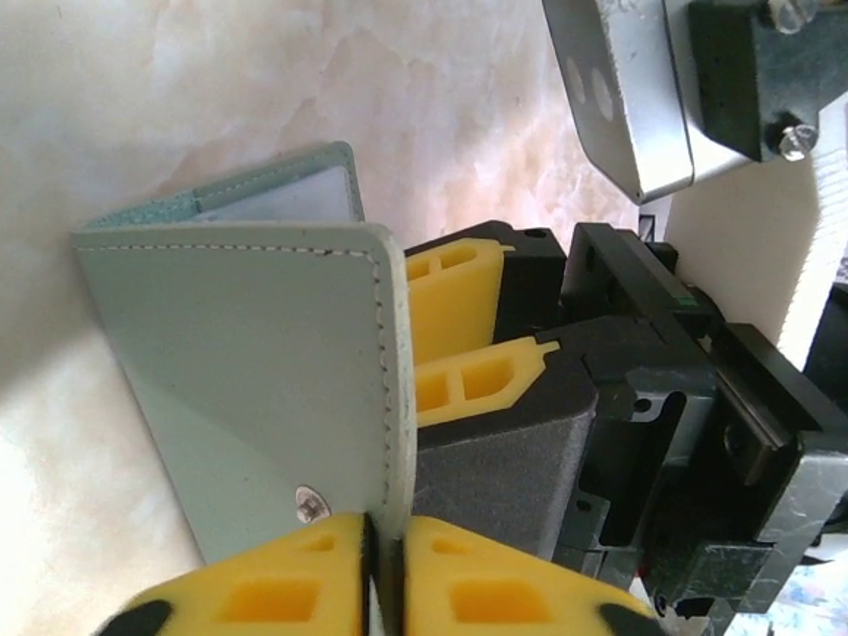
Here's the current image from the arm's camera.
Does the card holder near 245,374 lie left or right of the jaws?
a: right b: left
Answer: b: left
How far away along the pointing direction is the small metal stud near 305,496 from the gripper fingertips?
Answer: 1.1 centimetres
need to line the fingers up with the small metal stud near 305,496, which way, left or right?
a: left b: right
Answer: a: left
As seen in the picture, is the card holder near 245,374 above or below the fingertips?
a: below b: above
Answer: b: above
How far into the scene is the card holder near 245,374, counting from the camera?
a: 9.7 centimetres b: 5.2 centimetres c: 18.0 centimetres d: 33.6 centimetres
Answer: a: 9.7 centimetres
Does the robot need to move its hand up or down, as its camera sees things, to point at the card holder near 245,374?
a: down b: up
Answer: b: up
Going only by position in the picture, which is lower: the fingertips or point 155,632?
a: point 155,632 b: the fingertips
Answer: a: point 155,632
